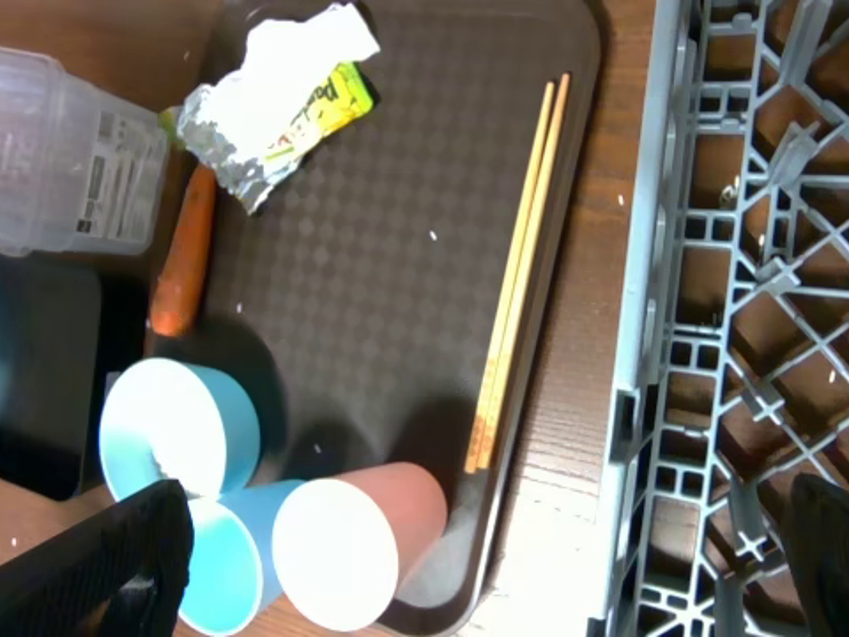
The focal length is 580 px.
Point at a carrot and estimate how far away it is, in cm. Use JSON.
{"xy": [184, 268], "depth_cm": 41.9}
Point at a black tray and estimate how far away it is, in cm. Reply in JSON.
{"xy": [358, 273], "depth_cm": 38.9}
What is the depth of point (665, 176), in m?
0.245
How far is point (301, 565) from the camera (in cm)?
30.1
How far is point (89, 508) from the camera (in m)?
0.488
